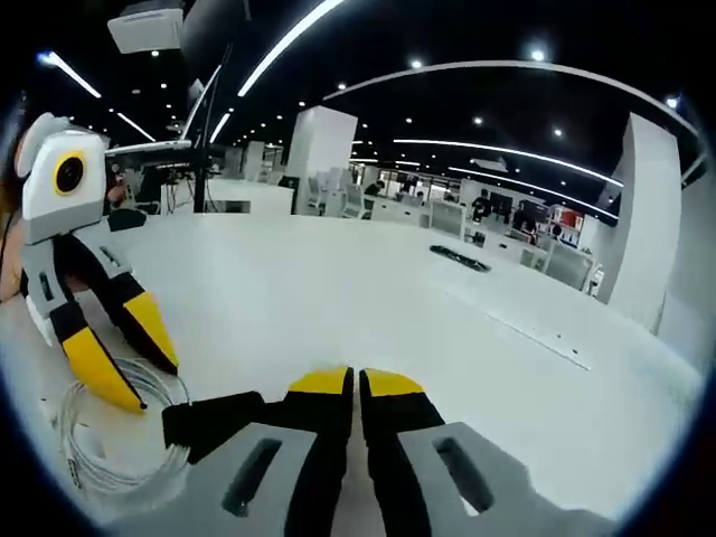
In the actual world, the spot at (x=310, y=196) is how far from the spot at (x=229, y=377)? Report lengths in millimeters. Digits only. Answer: 4444
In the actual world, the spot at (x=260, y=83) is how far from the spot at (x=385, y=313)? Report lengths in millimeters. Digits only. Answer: 4894
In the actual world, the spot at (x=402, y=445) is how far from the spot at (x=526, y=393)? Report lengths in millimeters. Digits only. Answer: 148
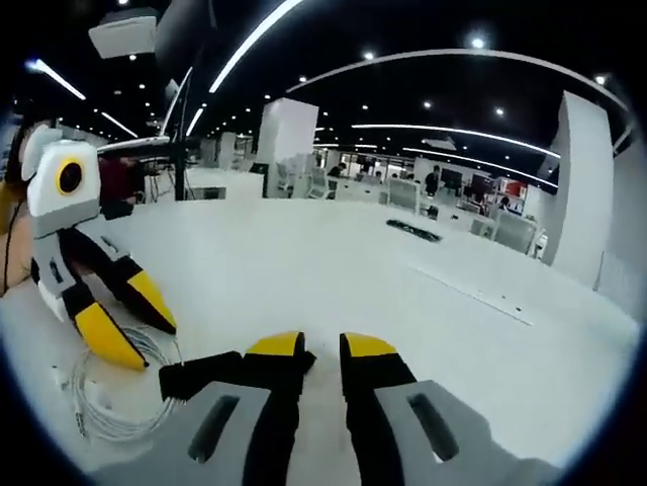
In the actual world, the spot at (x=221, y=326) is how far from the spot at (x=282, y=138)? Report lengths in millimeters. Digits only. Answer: 4638
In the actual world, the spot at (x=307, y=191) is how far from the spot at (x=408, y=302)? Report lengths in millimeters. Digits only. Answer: 3523
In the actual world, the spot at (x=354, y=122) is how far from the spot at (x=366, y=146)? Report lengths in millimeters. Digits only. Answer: 711
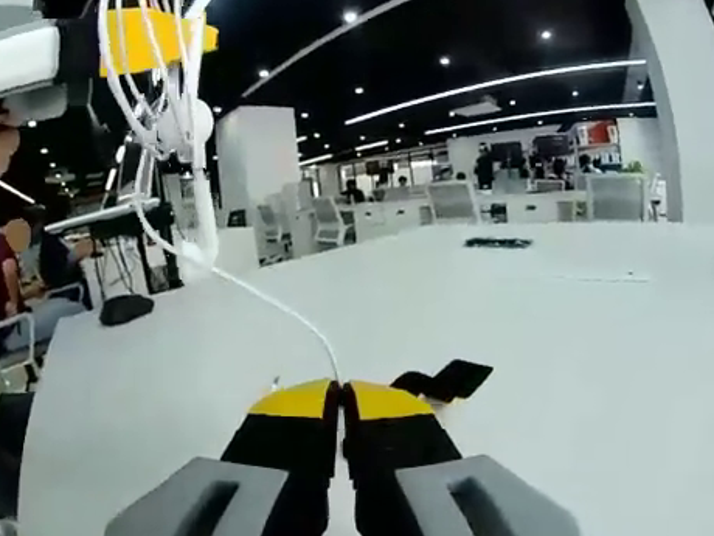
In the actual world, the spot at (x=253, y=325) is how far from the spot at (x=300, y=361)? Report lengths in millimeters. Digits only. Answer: 119
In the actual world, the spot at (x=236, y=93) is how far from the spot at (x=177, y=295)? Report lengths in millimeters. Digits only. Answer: 4554
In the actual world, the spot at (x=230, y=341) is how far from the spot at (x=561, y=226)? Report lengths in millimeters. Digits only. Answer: 911
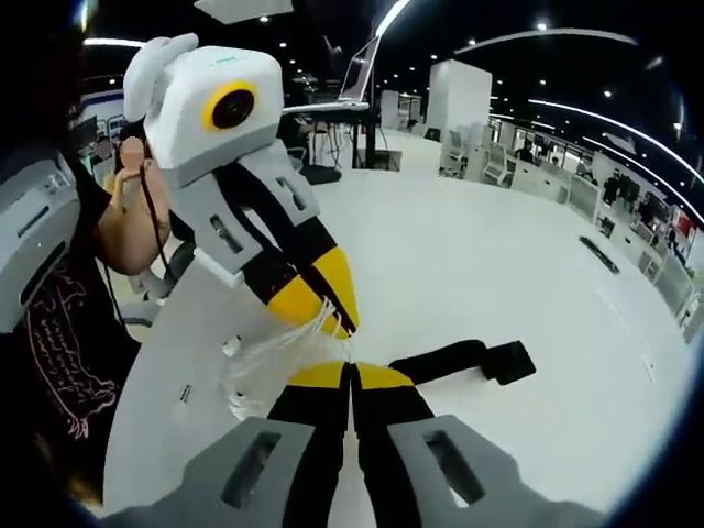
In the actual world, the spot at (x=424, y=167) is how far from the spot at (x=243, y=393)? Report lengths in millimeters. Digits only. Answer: 2208
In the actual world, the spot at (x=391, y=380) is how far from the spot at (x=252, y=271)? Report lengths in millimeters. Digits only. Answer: 88
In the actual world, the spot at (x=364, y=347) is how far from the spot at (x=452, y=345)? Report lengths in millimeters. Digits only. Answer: 63
